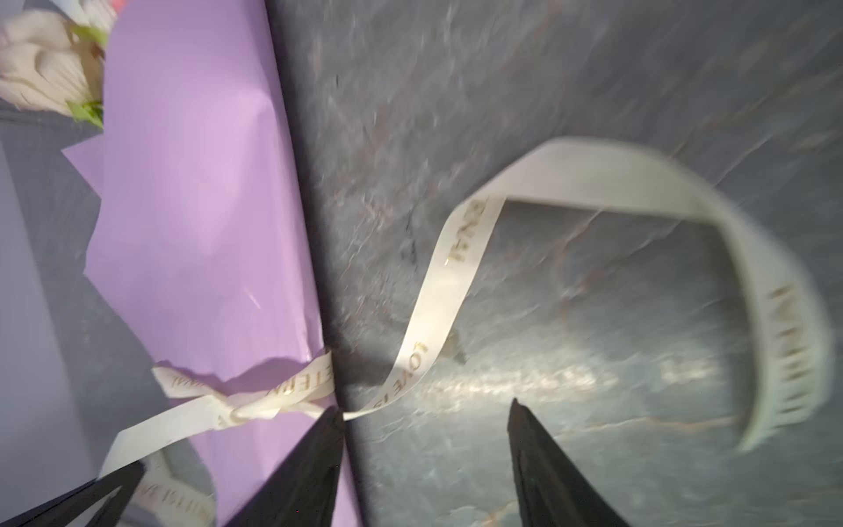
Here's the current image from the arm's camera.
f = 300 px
**Pulling a blind down over this picture from the top, which disappears first: the cream lettered ribbon seen at <575, 172> or the lilac paper cone seen at <197, 268>?
[A] the lilac paper cone
[B] the cream lettered ribbon**
B

**With two side-by-side cameras at this spot, which would have the smaller pixel offset between views: the lilac paper cone seen at <197, 268> or the cream lettered ribbon seen at <575, 172>?
[A] the cream lettered ribbon
[B] the lilac paper cone**
B

**Rotate this image 180 degrees: would the cream lettered ribbon seen at <575, 172> then appear higher than the lilac paper cone seen at <197, 268>?
[A] no
[B] yes**
A

**If a detector's box for the lilac paper cone seen at <197, 268> landed squarely on the cream lettered ribbon seen at <575, 172>, is the box displaced to the right or left of where it belongs?
[A] right
[B] left**
A

**If I tell the robot to shift its gripper leftward in the camera frame, will that help it reach the lilac paper cone seen at <197, 268>?
[A] yes
[B] no**
A

